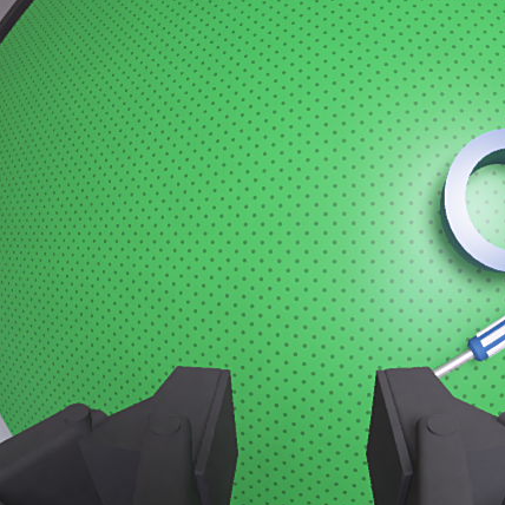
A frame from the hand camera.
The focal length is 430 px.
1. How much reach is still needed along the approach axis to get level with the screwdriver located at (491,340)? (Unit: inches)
Looks like 7.8 in.
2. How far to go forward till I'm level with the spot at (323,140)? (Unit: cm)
31.2 cm along the approach axis.
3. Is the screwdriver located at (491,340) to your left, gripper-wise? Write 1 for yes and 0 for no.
0
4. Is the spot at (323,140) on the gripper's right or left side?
Going by the photo, right.
